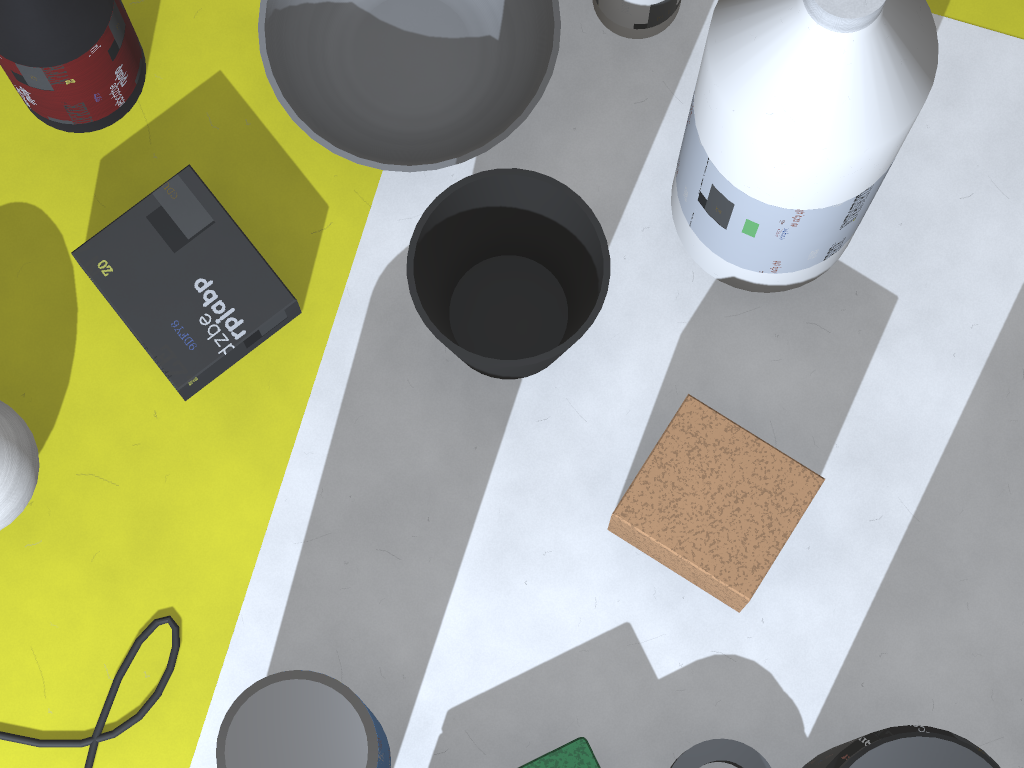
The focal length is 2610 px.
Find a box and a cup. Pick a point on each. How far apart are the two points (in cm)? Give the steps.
Box: at (714, 503), depth: about 114.2 cm
Cup: at (508, 270), depth: about 121.2 cm
Gap in the image plane: about 13.8 cm
Depth gap = 121.2 - 114.2 = 7.0 cm
Total distance = sqrt(gap in the image plane^2 + depth gap^2) = sqrt(13.8^2 + 7.0^2) = 15.5 cm
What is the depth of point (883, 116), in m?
0.98
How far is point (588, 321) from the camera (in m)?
1.11
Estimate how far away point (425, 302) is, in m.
1.13
